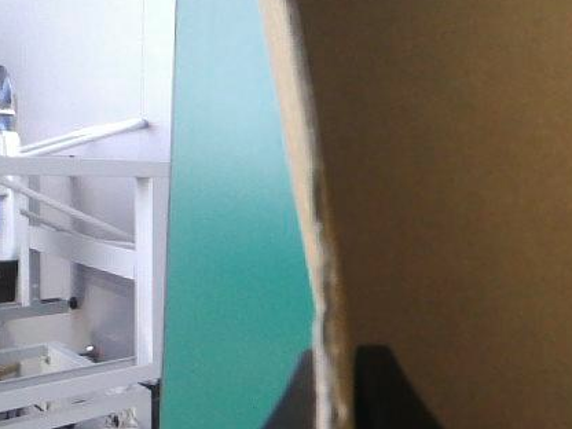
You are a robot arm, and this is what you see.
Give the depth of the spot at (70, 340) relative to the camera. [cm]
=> 244 cm
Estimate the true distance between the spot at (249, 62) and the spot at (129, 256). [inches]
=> 60 in
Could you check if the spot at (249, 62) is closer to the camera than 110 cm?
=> yes
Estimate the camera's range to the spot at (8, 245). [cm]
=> 219 cm
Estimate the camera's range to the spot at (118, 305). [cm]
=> 214 cm
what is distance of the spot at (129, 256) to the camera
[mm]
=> 1911 mm
